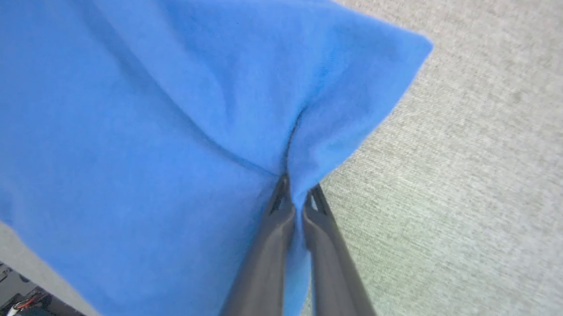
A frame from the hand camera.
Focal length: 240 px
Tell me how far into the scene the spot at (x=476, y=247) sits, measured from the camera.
Looks like 9.5 cm.
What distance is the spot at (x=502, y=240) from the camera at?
9.4 cm.
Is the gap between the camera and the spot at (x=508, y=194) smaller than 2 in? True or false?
false
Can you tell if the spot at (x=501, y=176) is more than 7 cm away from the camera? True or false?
true
